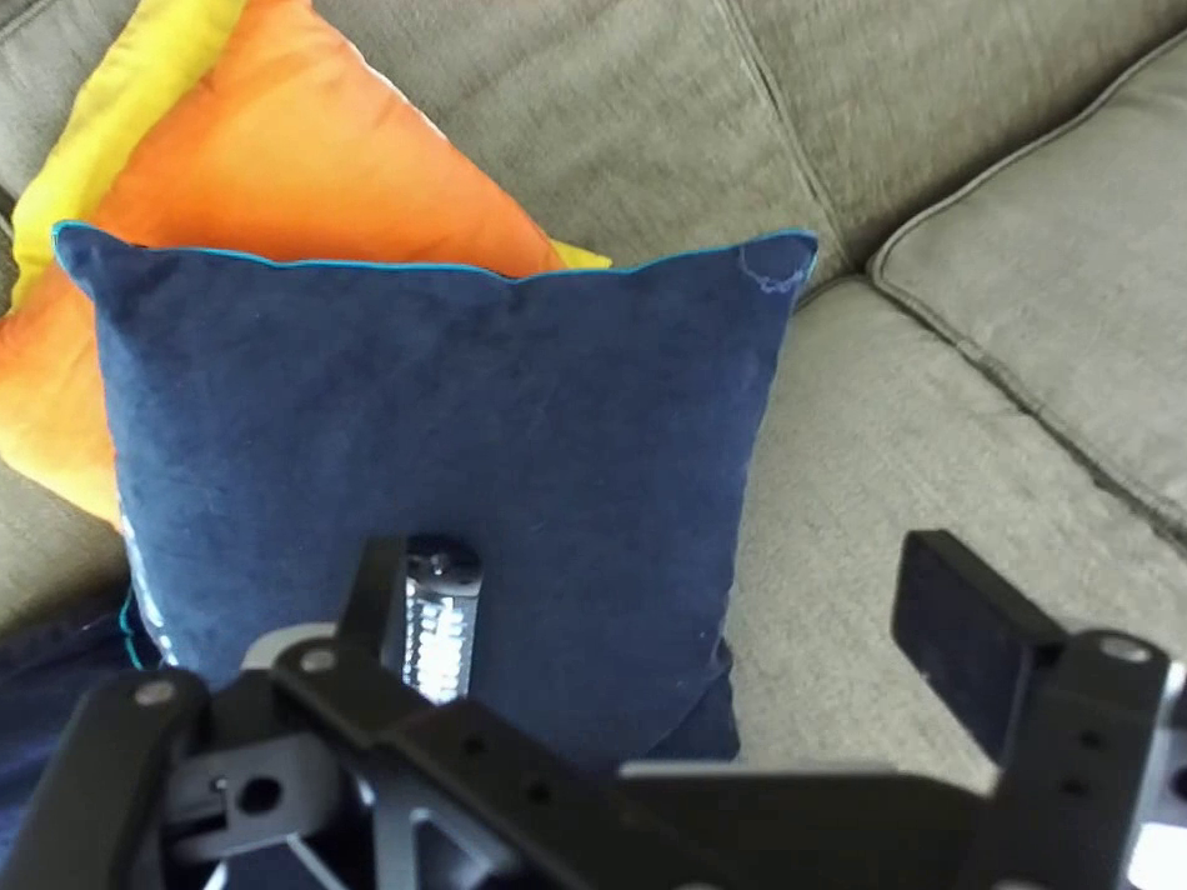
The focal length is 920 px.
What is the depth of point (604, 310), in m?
0.517
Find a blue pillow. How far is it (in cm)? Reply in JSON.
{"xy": [354, 400], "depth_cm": 49.0}
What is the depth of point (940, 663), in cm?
14.6
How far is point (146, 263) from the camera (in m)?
0.491
